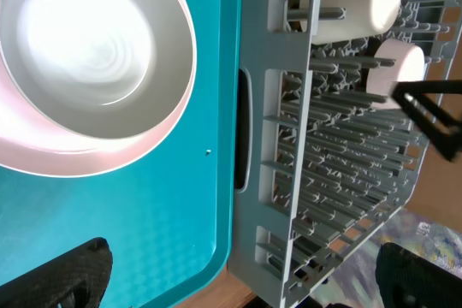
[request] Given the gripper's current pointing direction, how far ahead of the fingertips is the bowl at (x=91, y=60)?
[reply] 0.152 m
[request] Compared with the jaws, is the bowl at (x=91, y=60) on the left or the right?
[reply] left
